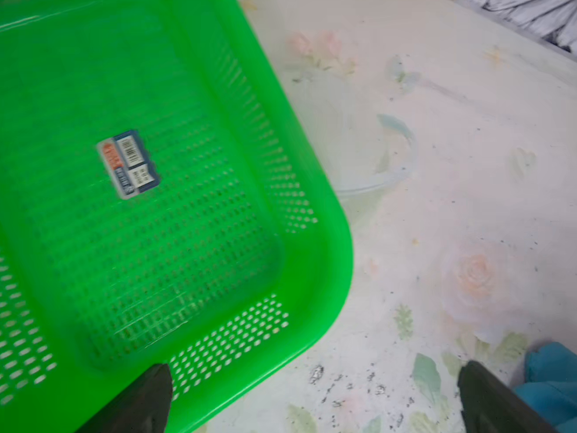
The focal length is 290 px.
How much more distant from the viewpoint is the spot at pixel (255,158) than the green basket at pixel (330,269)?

7.4 cm

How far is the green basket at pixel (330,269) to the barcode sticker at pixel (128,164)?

21.0 cm

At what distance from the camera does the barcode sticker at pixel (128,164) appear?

29.0 cm

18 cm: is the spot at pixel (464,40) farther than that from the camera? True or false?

True

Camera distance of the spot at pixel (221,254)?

29.2 cm

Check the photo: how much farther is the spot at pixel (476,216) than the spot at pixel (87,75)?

4.6 cm

